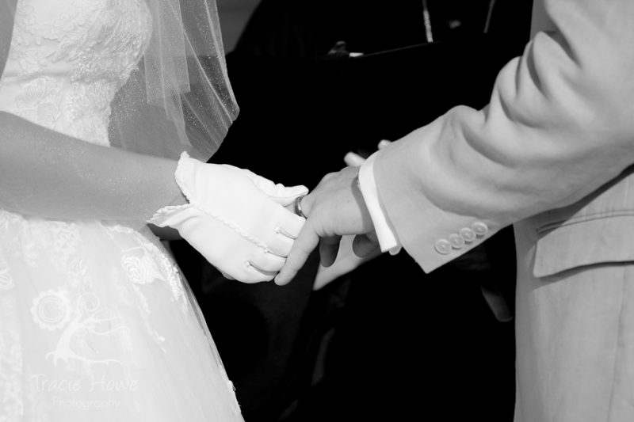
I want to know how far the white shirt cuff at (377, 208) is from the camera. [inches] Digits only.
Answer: 45.4
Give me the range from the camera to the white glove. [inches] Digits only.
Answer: 48.2
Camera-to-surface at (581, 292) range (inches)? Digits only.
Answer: 42.3
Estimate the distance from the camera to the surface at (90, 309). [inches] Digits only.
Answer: 45.2
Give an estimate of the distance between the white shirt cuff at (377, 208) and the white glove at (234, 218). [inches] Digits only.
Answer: 6.6
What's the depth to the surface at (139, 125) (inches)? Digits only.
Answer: 49.7
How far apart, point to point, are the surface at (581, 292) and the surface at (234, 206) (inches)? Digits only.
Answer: 15.0
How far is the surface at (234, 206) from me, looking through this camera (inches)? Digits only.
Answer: 48.1
